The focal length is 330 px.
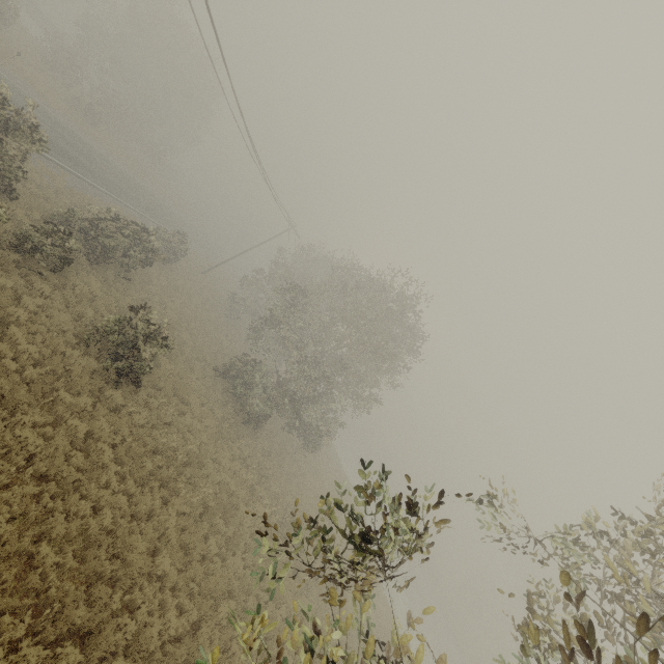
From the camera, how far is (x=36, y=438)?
8.35 meters

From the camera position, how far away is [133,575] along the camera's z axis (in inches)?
359

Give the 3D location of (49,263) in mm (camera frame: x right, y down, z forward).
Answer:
(-11869, -2896, 13938)

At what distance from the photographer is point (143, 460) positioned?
11.7m

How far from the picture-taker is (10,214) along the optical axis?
1337 cm

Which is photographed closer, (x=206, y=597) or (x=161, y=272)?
(x=206, y=597)

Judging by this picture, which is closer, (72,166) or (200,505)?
(200,505)

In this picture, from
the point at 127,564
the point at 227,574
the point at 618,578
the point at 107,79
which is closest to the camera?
the point at 618,578

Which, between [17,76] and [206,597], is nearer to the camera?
[206,597]

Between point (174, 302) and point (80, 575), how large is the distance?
18532 mm

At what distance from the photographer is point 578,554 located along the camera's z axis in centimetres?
523

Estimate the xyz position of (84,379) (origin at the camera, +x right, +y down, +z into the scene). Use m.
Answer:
(-8.18, 1.56, 10.98)

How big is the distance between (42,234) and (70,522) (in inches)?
405

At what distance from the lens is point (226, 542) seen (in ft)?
43.6

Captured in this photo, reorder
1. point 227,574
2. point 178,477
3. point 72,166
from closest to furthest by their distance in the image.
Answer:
point 227,574 < point 178,477 < point 72,166

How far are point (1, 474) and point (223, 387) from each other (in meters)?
14.7

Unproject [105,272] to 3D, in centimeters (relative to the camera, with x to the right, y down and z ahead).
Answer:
(-1162, -306, 1702)

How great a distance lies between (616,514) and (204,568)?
478 inches

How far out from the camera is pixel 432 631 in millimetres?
33875
